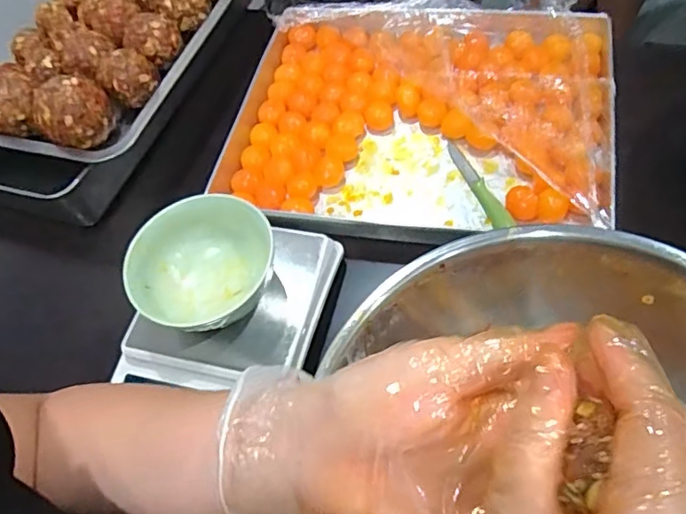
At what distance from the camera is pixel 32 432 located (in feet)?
1.088

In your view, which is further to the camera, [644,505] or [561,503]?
[561,503]

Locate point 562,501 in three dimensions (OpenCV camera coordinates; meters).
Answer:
(0.073, 0.081, 0.178)

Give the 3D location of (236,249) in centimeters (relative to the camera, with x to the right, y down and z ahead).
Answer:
(-8.8, -0.6, 46.8)

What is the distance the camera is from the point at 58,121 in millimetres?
517

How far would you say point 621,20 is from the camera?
143.0 centimetres

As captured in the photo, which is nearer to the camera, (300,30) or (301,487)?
(301,487)

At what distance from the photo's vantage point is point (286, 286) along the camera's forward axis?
18.14 inches

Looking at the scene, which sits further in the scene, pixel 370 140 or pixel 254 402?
pixel 370 140

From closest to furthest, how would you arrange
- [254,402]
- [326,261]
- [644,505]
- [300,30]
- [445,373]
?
[644,505] < [445,373] < [254,402] < [326,261] < [300,30]

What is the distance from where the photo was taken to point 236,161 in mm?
587

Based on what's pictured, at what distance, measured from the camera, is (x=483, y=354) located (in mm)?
213

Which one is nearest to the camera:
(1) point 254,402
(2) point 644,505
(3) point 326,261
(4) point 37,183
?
(2) point 644,505

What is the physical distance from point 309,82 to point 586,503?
554 millimetres

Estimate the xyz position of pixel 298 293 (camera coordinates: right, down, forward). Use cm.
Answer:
(-3.6, 3.0, 45.9)

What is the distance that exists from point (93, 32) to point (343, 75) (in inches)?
10.32

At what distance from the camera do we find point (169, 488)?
27.4cm

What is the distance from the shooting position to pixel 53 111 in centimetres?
51.4

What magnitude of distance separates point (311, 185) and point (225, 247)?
128 millimetres

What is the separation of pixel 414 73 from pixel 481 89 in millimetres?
76

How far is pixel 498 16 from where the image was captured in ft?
1.967

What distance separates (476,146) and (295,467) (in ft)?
1.368

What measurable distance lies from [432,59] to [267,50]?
189 mm
